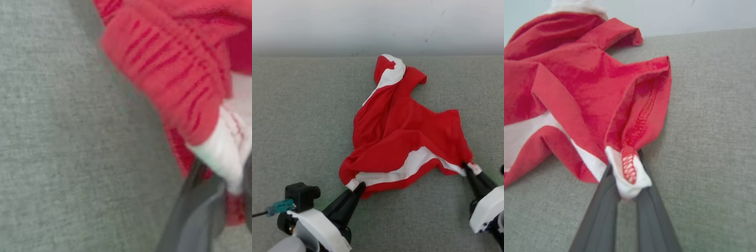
> Along the viewing direction, how far away is the surface at (90, 127)? Give it in millimetres.
135
> Depth to the surface at (198, 91), please. Give it in millimetres.
82
> How much further away from here is the surface at (110, 102) than the surface at (154, 211)? Give it in millimetres.
20
> I need to know: is the surface at (109, 247) over 170 mm from the camera?
no
> I'm trying to figure out how much farther back the surface at (86, 239) is than the surface at (206, 91). Any idea? Give it in millimetres.
31
> Estimate how far the surface at (198, 91) lies from the surface at (86, 239) in the physical scene. Give it in millimetres.
62
